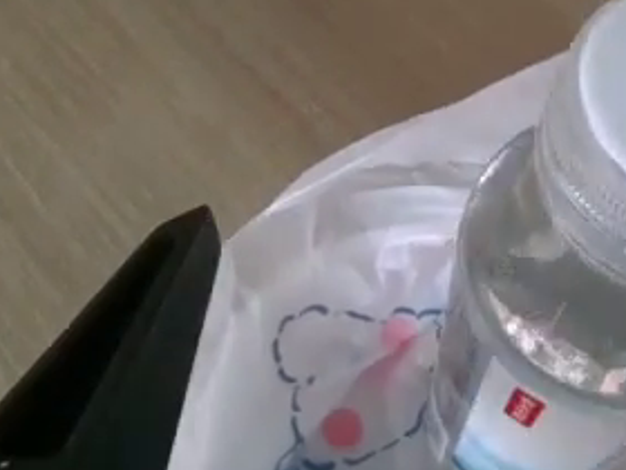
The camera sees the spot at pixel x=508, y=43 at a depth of 32.7 cm.
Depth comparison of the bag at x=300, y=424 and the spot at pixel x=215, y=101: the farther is the spot at pixel x=215, y=101.
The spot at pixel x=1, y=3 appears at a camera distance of 35.9 cm.
